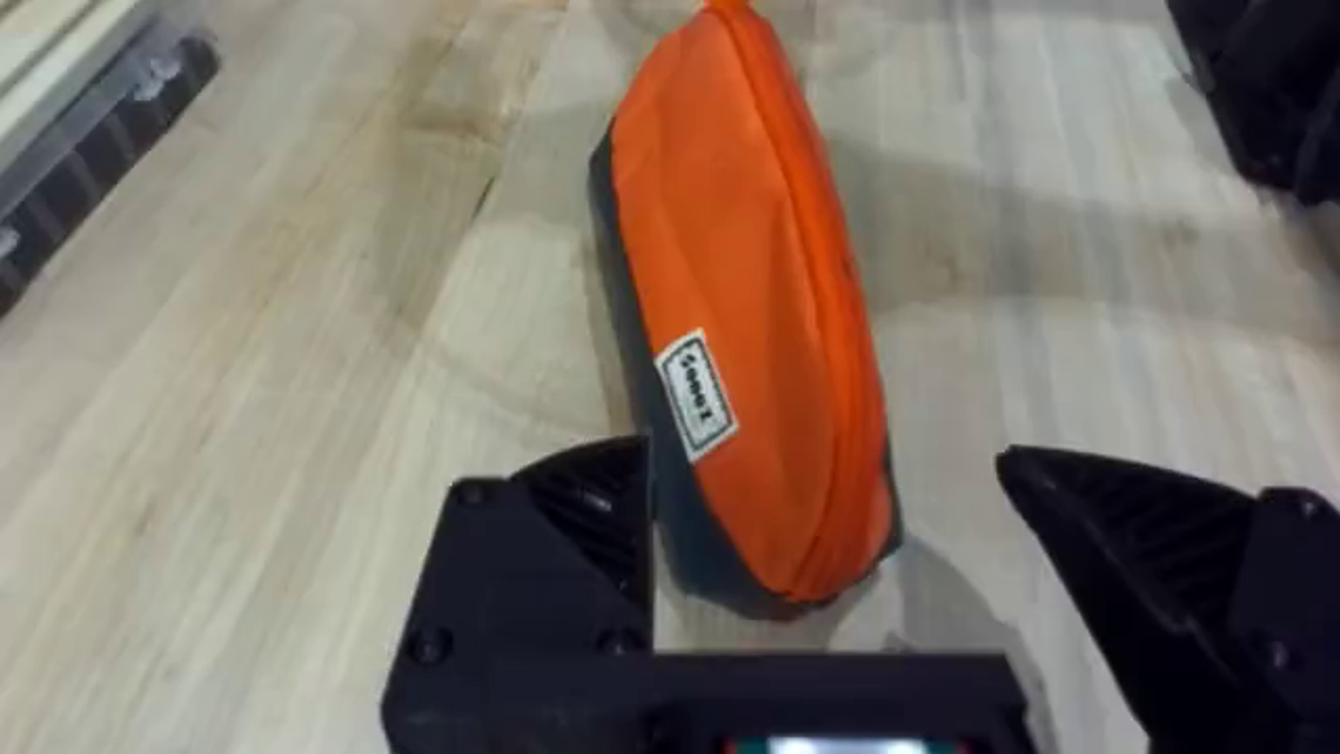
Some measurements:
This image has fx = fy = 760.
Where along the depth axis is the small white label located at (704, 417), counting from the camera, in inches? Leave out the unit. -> 8.8
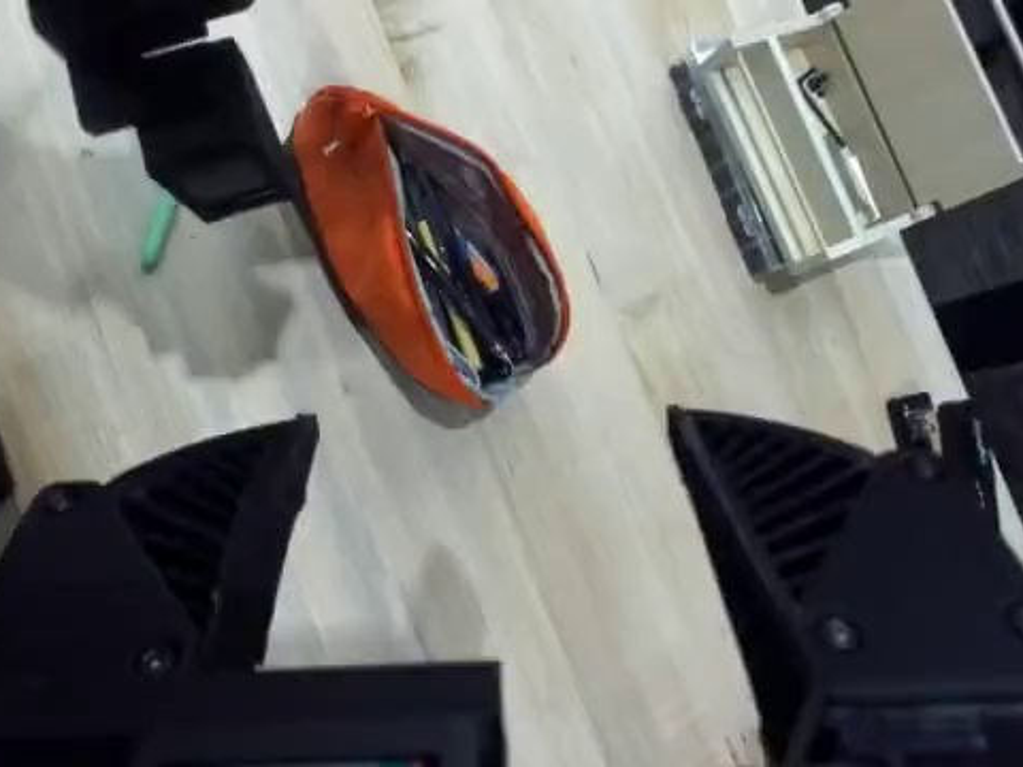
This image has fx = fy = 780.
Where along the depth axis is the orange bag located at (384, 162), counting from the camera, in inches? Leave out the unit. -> 18.6
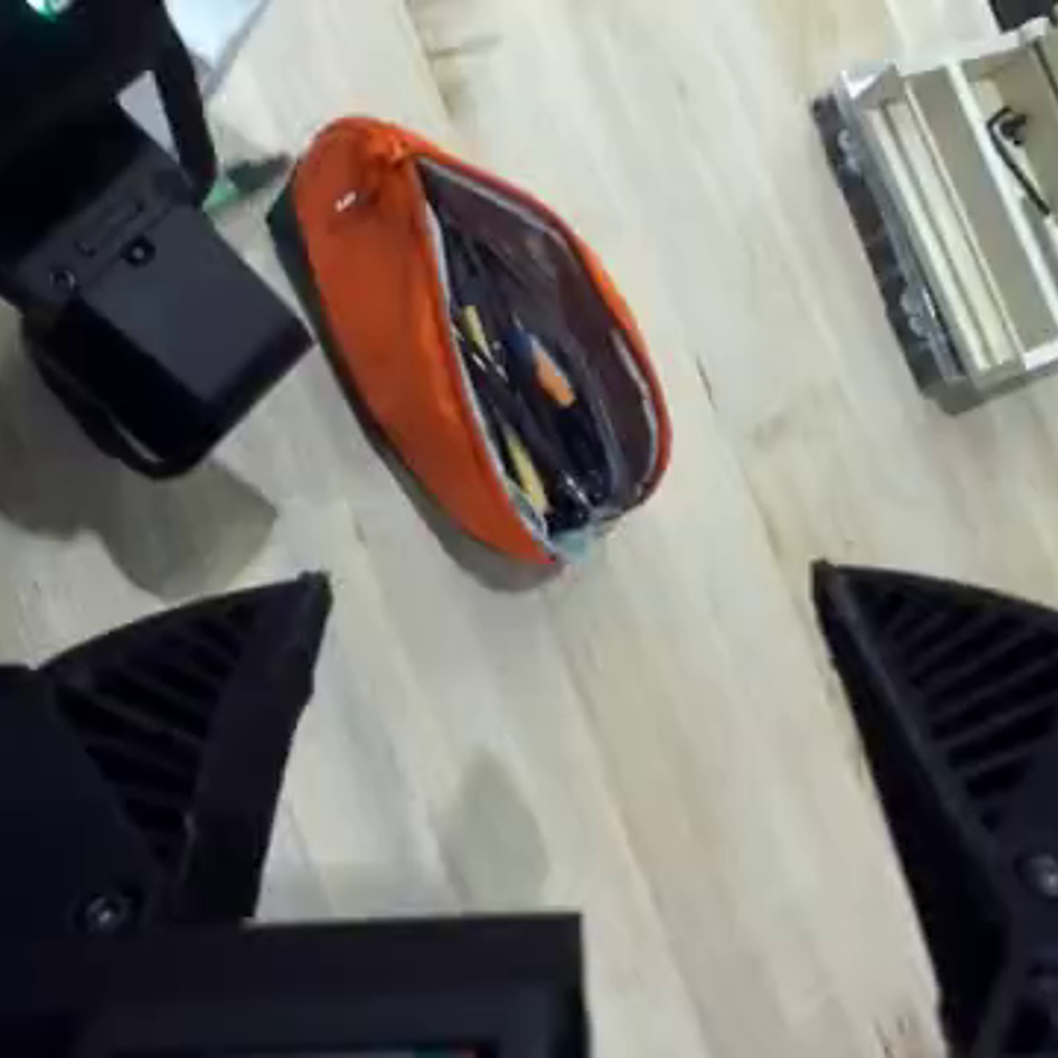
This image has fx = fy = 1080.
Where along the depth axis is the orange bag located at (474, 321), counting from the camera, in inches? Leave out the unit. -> 20.3
